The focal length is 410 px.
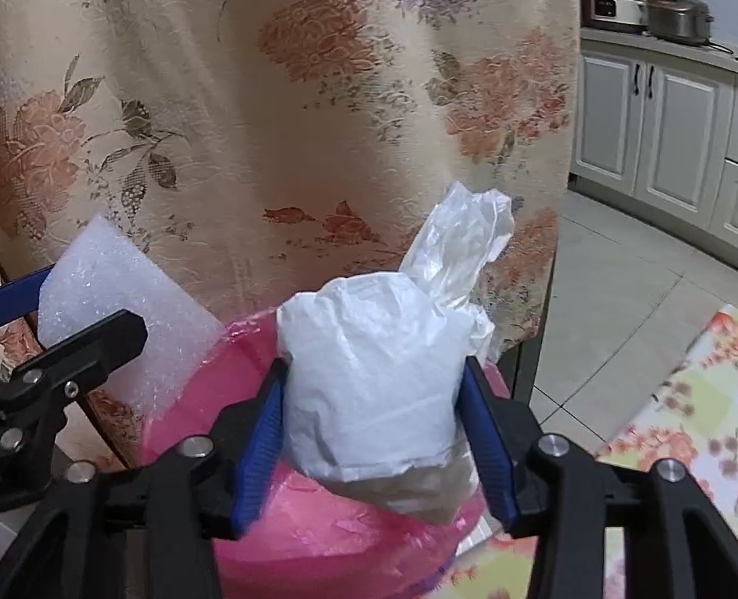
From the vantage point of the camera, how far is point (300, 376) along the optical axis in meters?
0.11

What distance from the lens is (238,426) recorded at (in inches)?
3.29

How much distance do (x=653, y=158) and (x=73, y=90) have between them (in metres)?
1.76

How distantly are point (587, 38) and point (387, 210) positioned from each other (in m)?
1.59

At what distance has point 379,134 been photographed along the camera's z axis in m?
0.29

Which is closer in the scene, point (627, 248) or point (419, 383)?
point (419, 383)

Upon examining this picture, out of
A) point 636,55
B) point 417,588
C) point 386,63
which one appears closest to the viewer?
point 417,588

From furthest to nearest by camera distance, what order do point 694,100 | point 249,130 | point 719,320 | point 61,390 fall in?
1. point 694,100
2. point 719,320
3. point 249,130
4. point 61,390

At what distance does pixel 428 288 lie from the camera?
0.13 m

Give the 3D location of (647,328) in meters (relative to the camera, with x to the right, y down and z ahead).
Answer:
(0.863, 0.106, 1.070)

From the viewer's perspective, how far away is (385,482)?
10.7 centimetres

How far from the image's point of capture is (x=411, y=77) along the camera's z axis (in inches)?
11.19

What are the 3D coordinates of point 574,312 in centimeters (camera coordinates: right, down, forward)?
(64.7, 5.1, 118.7)

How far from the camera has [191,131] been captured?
260mm

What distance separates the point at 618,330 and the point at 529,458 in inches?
49.55

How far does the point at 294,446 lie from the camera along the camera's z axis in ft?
0.35

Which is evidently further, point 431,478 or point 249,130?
point 249,130

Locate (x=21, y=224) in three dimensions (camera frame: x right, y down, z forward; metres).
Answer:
(-0.226, -0.043, 0.192)

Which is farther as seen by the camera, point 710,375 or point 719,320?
point 719,320

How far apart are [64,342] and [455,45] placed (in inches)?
14.23

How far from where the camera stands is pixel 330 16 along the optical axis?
22.7 cm

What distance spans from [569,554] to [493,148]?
412mm

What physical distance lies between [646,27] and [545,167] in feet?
4.87
